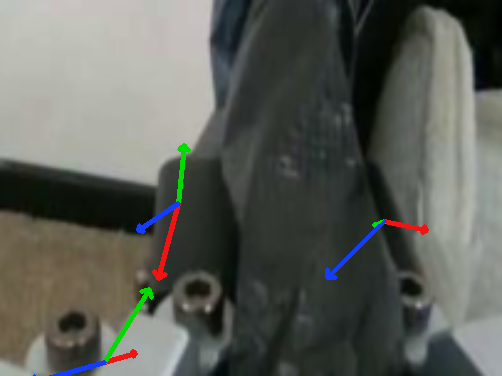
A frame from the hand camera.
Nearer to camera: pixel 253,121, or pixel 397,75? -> pixel 253,121
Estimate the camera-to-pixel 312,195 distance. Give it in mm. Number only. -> 101
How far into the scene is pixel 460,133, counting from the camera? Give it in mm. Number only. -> 139
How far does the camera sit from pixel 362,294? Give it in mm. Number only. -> 95
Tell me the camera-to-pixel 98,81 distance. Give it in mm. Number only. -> 551
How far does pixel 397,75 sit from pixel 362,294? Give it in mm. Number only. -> 67
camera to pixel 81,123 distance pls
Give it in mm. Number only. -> 581
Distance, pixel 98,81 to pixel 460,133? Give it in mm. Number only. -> 455
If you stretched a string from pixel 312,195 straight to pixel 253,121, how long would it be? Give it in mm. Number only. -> 16
